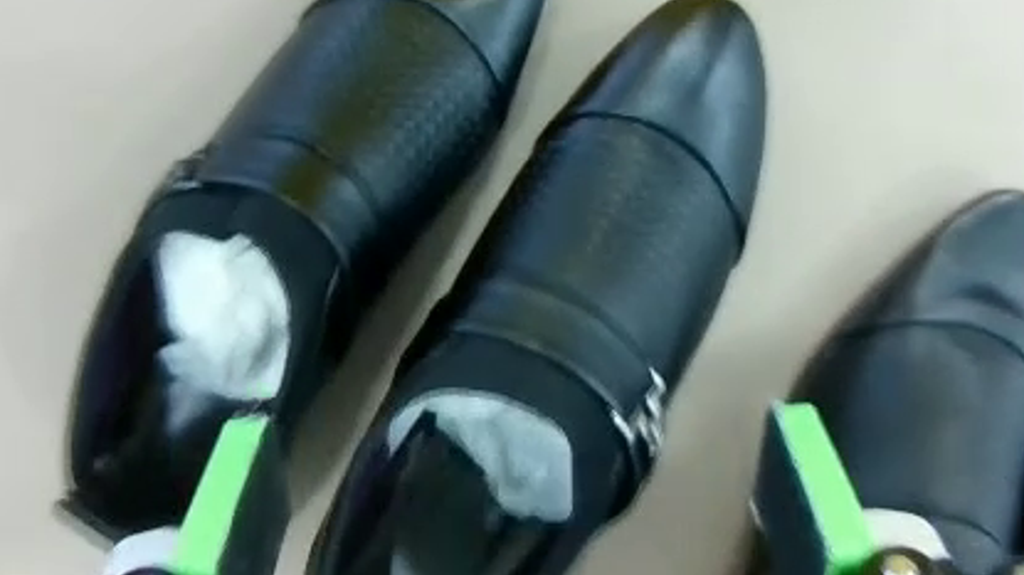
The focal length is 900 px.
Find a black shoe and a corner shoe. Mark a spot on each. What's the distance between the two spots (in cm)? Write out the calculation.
Black shoe: pixel (929, 388), depth ≈ 27.3 cm
Corner shoe: pixel (265, 248), depth ≈ 24.0 cm
Offset in the image plane ≈ 21.4 cm
Depth offset = 27.3 − 24.0 = 3.3 cm
Straight-line distance = √(offset in the image plane² + depth offset²) = √(21.4² + 3.3²) = 21.7 cm
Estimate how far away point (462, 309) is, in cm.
25.4
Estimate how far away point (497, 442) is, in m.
0.237
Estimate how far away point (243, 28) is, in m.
0.347
